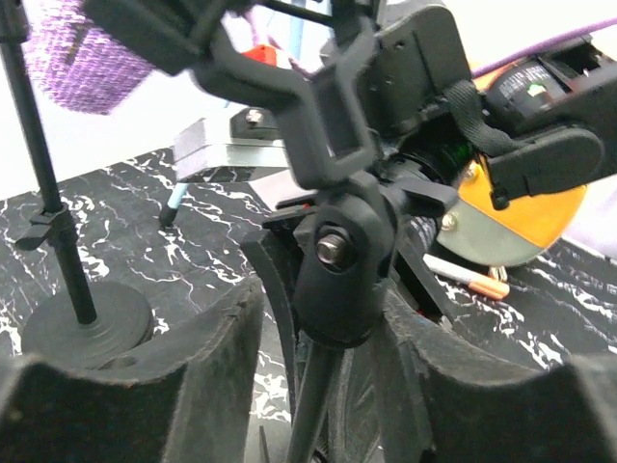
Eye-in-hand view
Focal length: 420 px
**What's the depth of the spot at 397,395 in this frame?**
Somewhere near 77mm.

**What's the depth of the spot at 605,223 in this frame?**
Somewhere near 628mm.

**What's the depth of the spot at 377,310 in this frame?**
Somewhere near 110mm.

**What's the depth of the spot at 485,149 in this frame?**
Somewhere near 218mm.

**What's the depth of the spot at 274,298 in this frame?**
Somewhere near 212mm.

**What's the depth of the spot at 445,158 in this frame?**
Somewhere near 238mm.

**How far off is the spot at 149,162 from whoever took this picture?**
The depth is 644mm.

